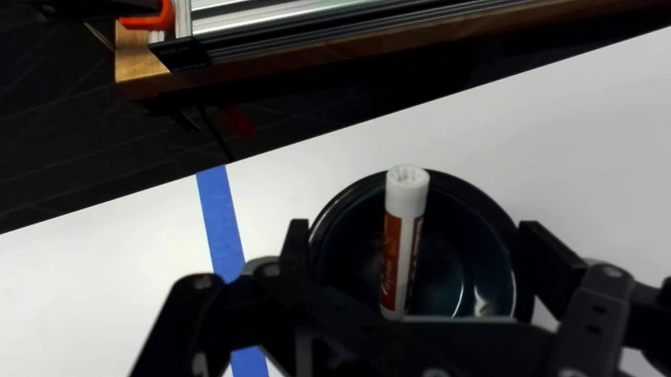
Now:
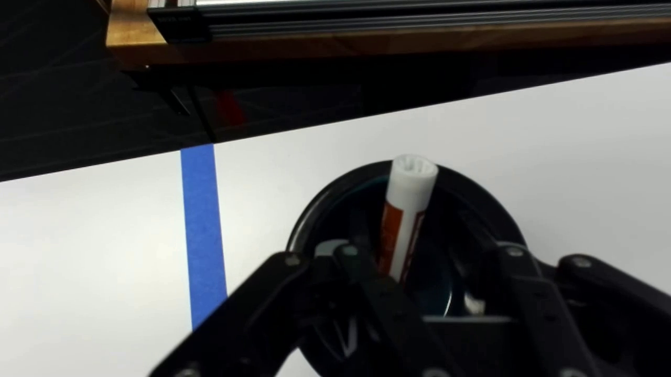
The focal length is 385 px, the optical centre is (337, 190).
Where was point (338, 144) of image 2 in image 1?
[342, 150]
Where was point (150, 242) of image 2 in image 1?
[179, 263]
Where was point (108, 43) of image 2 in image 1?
[117, 79]
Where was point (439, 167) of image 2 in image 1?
[431, 173]
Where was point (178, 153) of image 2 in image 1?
[194, 177]
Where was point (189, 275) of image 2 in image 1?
hidden
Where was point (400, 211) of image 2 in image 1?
[399, 219]
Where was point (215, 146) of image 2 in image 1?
[227, 167]
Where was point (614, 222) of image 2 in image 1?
[621, 196]
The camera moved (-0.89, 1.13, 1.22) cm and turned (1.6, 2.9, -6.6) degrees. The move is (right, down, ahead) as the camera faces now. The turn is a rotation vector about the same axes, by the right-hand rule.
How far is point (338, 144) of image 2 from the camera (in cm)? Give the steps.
Same point in image 1: (342, 150)
Lens distortion: small
Corrected for the turn = (342, 150) rotated by (-1.6, -2.9, 6.6) degrees = (326, 161)
Shift in y = 161 - 144 = 17 px
Pixels from centre = 161 - 190 = -29 px
Depth = (focal length * move down - pixels from centre * move ahead) / shift = (385 * 1.13 - (-29) * 1.22) / 17 = (435.05 - (-35.38)) / 17 = 470.43 / 17 = 27.7 cm
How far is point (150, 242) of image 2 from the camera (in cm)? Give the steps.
Same point in image 1: (179, 263)
Lens distortion: small
Corrected for the turn = (179, 263) rotated by (-1.6, -2.9, 6.6) degrees = (147, 256)
Shift in y = 256 - 242 = 14 px
Pixels from centre = 256 - 190 = 66 px
Depth = (focal length * move down - pixels from centre * move ahead) / shift = (385 * 1.13 - 66 * 1.22) / 14 = (435.05 - 80.52) / 14 = 354.53 / 14 = 25.3 cm
